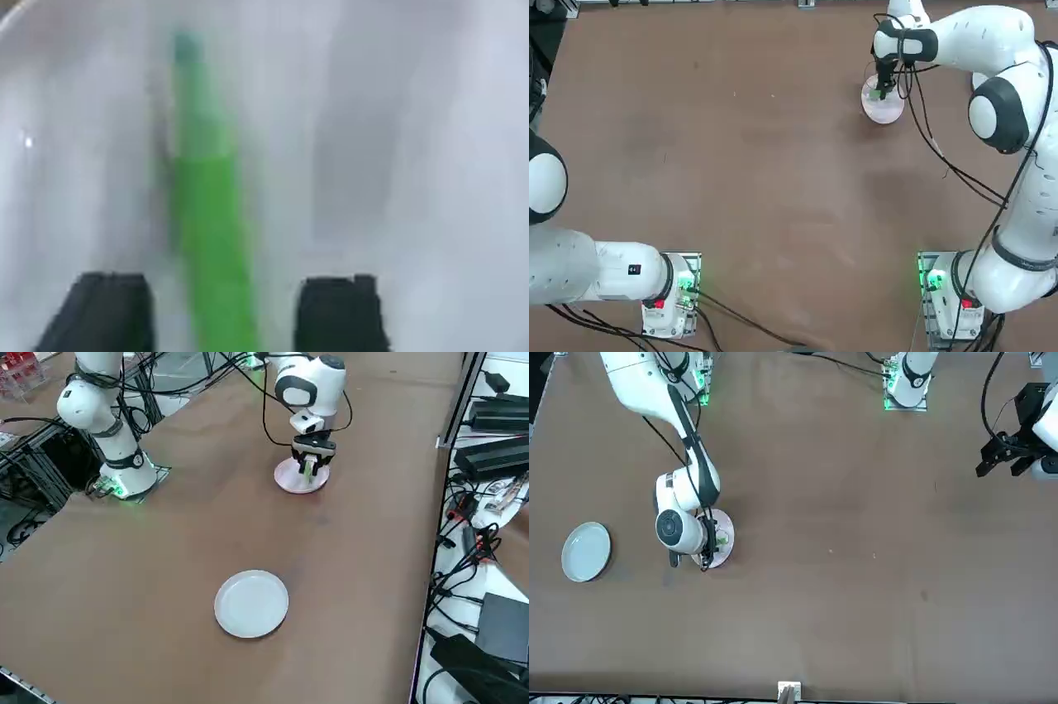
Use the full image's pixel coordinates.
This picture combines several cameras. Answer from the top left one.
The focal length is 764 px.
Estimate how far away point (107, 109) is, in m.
0.166
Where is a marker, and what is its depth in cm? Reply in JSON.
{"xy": [217, 264], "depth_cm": 17.6}
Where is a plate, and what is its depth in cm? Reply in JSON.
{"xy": [525, 163], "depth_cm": 18.4}
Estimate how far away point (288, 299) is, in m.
0.181
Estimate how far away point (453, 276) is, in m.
0.186
